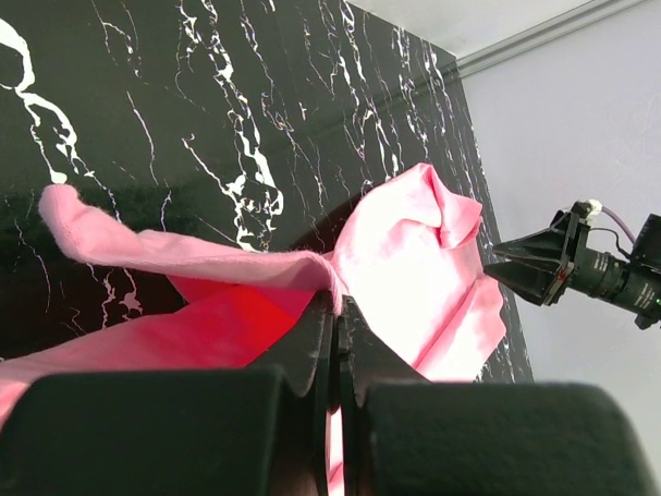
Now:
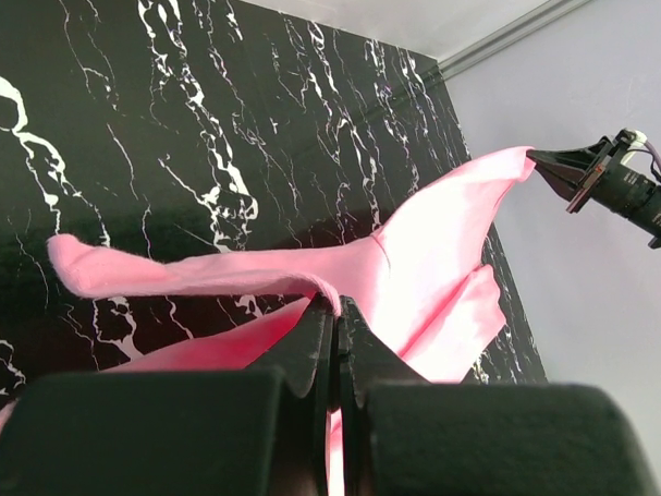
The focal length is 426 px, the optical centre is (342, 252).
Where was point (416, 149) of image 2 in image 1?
[434, 149]
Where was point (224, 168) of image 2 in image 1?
[251, 155]
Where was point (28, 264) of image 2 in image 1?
[28, 256]
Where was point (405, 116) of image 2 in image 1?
[426, 112]
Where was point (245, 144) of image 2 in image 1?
[273, 129]
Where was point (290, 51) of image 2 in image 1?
[321, 30]
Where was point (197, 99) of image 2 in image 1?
[226, 73]
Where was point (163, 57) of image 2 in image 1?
[192, 20]
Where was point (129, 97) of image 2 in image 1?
[152, 63]
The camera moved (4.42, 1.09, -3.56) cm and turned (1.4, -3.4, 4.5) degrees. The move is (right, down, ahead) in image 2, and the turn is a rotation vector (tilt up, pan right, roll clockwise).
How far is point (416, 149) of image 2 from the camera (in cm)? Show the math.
Match in image 1: (434, 149)
Lens distortion: small
Corrected for the turn = (434, 149) rotated by (-1.4, 3.4, -4.5) degrees = (452, 151)
Disparity in x = 452 − 416 = 36 px
Pixels from centre = 452 − 342 = 110 px
Depth = (focal length × move right − pixels from centre × move ahead) ÷ disparity = (426 × 4.42 − 110 × (-3.56)) ÷ 36 = (1882.92 − (-391.6)) ÷ 36 = 2274.52 ÷ 36 = 63.2 cm
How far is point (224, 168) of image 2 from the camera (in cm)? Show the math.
Match in image 1: (251, 155)
Lens distortion: small
Corrected for the turn = (251, 155) rotated by (-1.4, 3.4, -4.5) degrees = (271, 173)
Disparity in x = 271 − 224 = 47 px
Pixels from centre = 271 − 342 = -71 px
Depth = (focal length × move right − pixels from centre × move ahead) ÷ disparity = (426 × 4.42 − (-71) × (-3.56)) ÷ 47 = (1882.92 − 252.76) ÷ 47 = 1630.16 ÷ 47 = 34.7 cm
